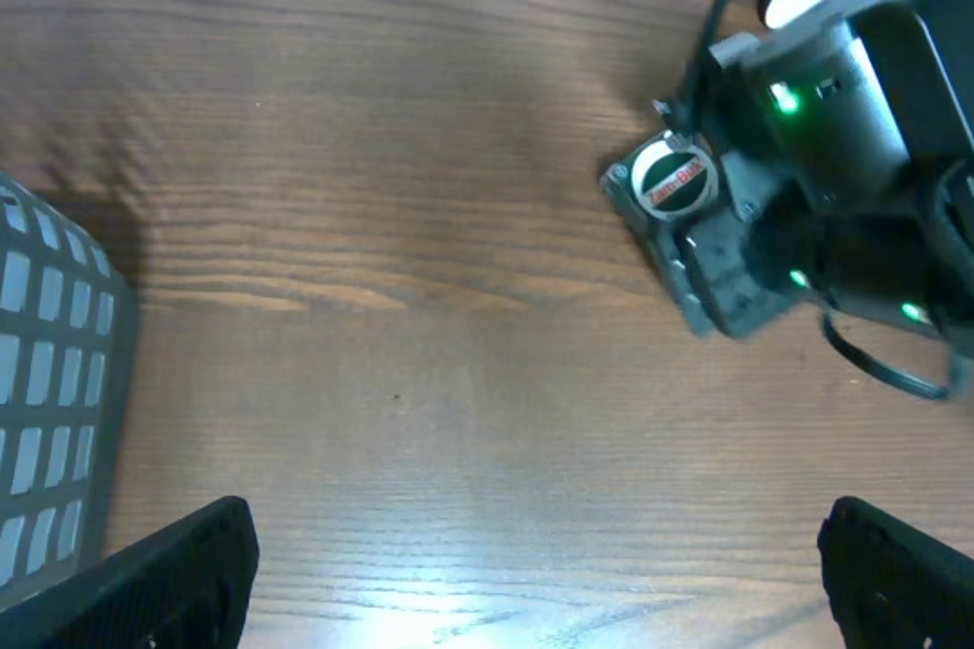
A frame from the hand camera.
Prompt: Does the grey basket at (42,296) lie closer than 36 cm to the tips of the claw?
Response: Yes

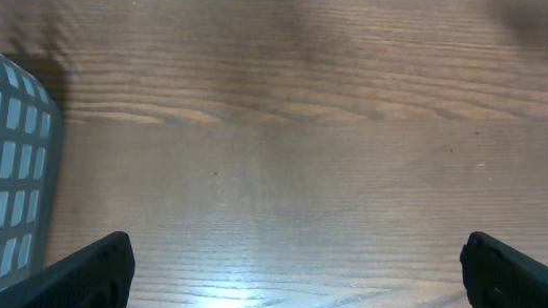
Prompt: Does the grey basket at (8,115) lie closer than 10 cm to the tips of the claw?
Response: No

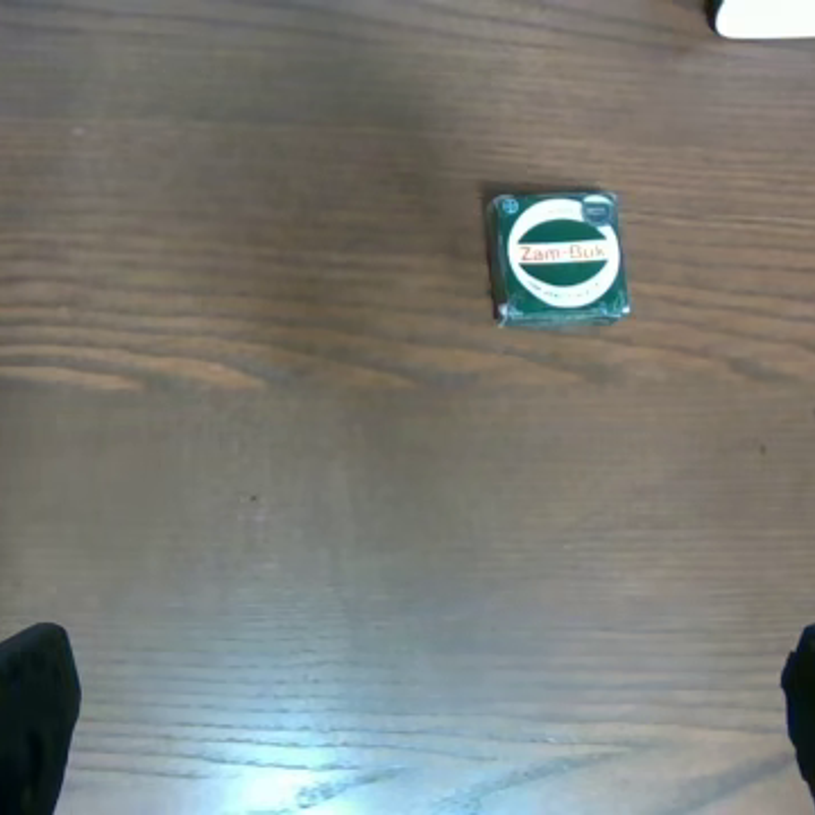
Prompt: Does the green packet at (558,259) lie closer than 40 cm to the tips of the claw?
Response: Yes

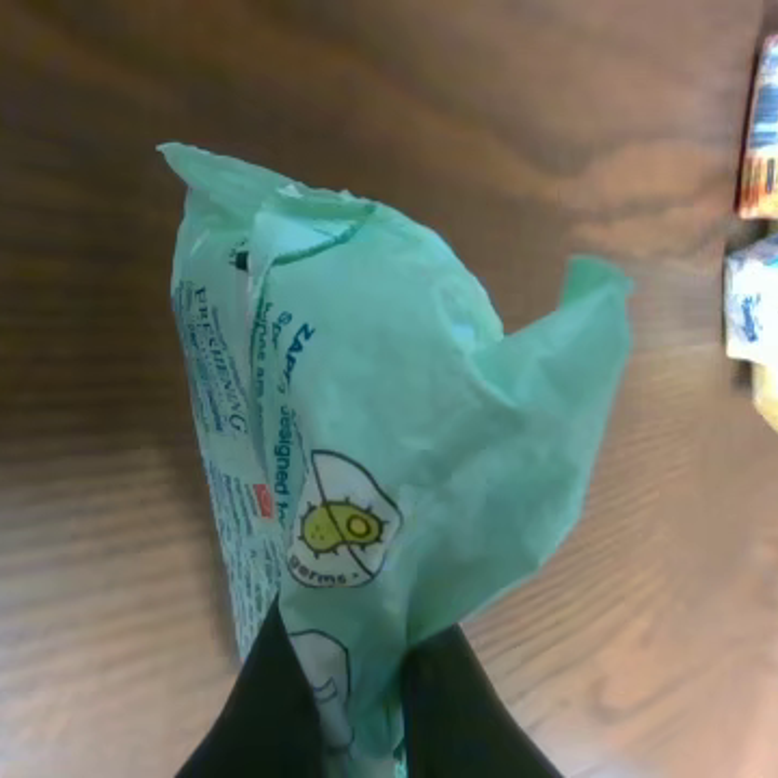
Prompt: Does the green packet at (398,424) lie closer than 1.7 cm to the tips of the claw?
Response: No

